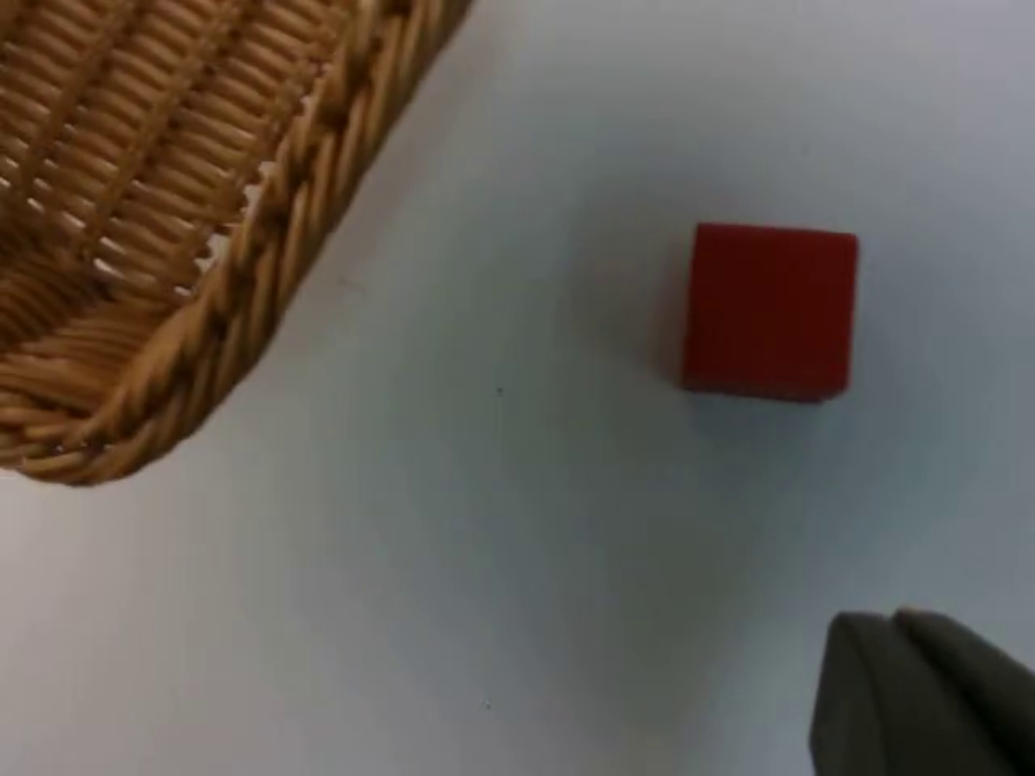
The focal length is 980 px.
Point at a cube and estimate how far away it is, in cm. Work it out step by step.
Pixel: (770, 309)
Endpoints: (689, 307), (852, 319)
Size in the image = √((852 - 689)² + (319 - 307)²) = 163 px
True size ≈ 4.8 cm
Distance from the camera = focal length · true size / size in the image = 980 · 4.8 / 163 = 28.9 cm
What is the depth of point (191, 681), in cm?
36.2
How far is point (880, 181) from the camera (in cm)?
35.3
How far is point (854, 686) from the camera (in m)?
0.106
